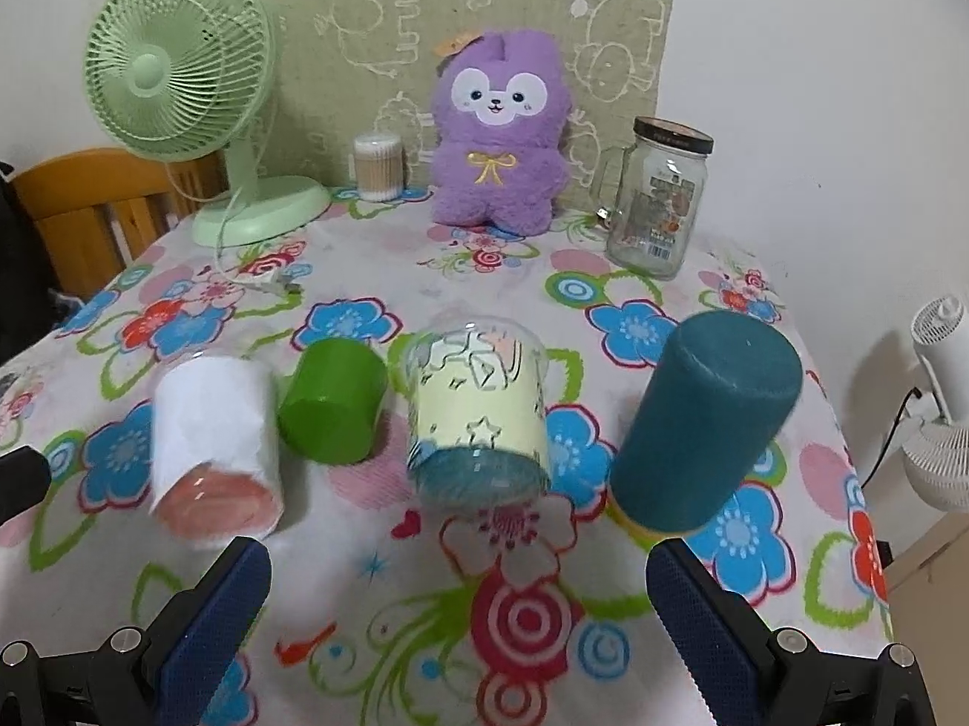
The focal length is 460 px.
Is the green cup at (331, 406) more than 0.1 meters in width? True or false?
false
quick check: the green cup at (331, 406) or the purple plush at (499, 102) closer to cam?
the green cup
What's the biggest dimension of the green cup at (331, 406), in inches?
2.6 inches
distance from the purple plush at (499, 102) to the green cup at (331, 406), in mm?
336 millimeters
